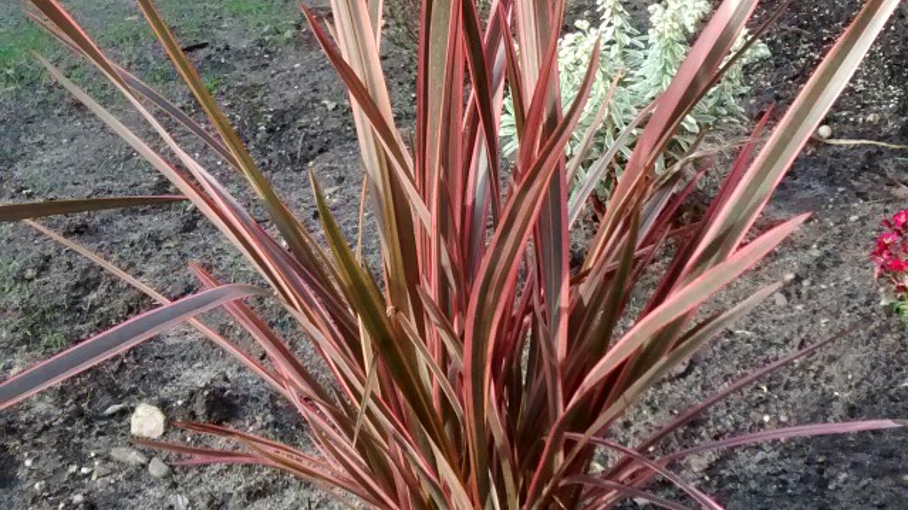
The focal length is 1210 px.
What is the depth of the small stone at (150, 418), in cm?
233.8
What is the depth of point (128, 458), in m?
2.250
